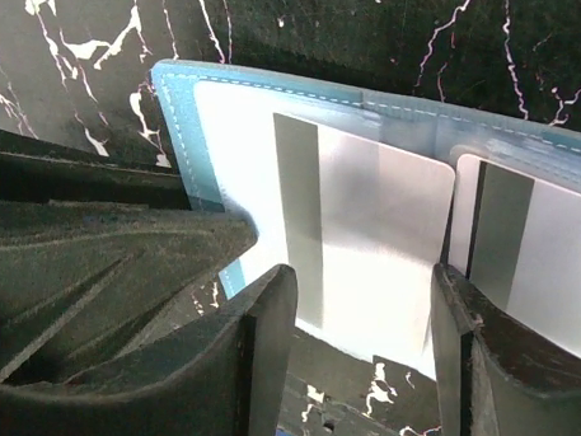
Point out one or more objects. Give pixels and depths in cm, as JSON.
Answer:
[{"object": "pale card", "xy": [376, 207], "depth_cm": 14.5}]

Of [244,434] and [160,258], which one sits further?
[160,258]

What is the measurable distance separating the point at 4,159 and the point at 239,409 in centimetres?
9.8

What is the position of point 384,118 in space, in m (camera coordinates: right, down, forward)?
(0.022, -0.024, 0.129)

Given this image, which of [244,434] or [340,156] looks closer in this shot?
[244,434]

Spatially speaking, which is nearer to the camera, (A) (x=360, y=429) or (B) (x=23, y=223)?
(B) (x=23, y=223)

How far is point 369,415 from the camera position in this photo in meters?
0.235

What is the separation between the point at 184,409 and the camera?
72 mm

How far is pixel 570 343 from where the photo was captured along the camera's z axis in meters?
0.132

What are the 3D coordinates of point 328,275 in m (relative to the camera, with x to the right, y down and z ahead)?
(0.013, 0.018, 0.176)

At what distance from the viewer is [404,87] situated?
0.417 feet

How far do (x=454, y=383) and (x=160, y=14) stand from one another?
125mm

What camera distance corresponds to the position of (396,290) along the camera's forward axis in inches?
6.41

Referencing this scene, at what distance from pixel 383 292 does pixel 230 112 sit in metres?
0.069

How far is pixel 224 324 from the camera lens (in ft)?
0.331

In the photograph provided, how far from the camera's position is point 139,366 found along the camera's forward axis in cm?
8.3

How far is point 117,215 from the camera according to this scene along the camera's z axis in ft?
0.510

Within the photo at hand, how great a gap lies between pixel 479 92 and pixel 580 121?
0.88 inches
